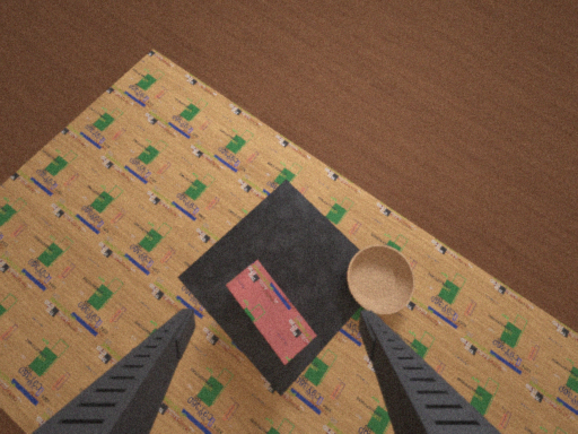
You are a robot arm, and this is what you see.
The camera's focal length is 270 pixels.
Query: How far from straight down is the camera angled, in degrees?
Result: about 15°
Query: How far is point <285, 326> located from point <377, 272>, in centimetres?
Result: about 25.7 cm
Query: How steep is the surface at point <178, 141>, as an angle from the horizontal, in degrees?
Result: about 0°
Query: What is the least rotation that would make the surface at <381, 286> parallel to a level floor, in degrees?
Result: about 0°
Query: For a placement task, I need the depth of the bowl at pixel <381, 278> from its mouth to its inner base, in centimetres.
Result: about 3.9 cm
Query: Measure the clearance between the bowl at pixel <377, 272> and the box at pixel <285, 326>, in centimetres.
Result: about 10.7 cm
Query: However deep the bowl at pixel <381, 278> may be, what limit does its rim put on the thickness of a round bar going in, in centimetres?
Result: about 13.5 cm
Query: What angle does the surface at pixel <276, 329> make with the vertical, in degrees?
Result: about 90°
